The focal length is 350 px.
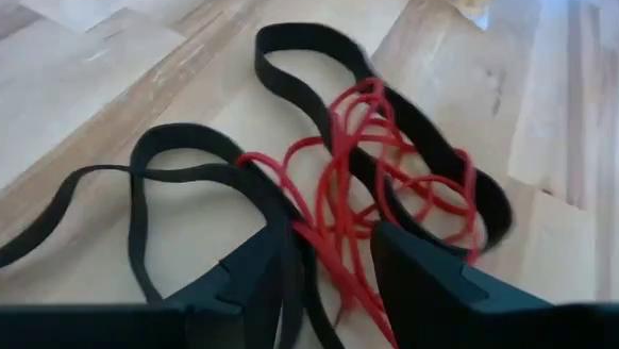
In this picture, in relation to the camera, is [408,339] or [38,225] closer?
[408,339]

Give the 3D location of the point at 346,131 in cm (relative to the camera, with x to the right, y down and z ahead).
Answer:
(1.6, -1.9, 15.4)

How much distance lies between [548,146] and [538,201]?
0.039 metres

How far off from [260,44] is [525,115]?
152 mm

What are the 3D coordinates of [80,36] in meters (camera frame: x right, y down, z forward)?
(-0.118, -0.071, 0.173)

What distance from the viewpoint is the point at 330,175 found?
141mm

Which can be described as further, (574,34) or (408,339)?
(574,34)

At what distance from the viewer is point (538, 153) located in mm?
181

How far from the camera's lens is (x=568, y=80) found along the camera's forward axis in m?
0.219

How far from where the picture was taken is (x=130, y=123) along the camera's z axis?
150 mm

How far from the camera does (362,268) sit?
0.129 metres

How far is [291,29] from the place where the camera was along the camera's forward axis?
0.189m

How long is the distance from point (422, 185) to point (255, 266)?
0.343ft

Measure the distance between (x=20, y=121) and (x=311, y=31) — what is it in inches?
5.66

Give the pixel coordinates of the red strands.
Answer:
(329, 214)

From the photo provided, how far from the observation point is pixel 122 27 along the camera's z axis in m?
0.182

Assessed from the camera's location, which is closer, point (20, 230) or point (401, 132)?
point (20, 230)

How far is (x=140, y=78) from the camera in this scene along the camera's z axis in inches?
6.49
